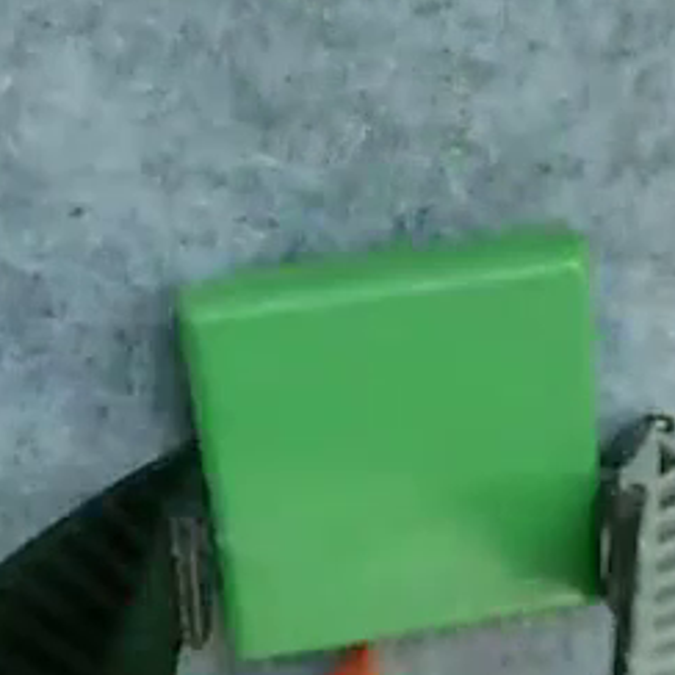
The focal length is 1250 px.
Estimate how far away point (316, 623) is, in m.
0.116
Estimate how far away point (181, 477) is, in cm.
11.5
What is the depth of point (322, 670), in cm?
12.6
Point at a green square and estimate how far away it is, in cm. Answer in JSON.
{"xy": [394, 405], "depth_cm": 10.9}
